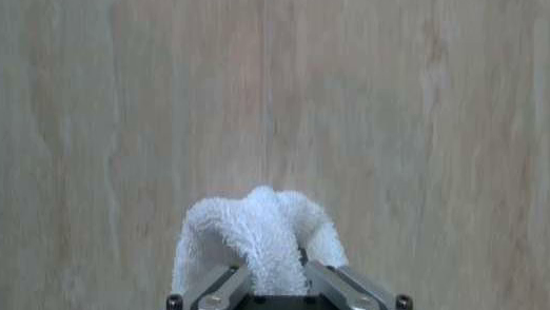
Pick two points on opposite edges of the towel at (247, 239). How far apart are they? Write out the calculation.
Real size ≈ 8.5 cm
Edge pixels: (179, 238), (339, 242)
Apparent size = √((339 − 179)² + (242 − 238)²) = 160 px
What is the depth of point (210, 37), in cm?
24.4
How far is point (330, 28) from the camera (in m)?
0.240
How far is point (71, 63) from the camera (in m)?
0.248
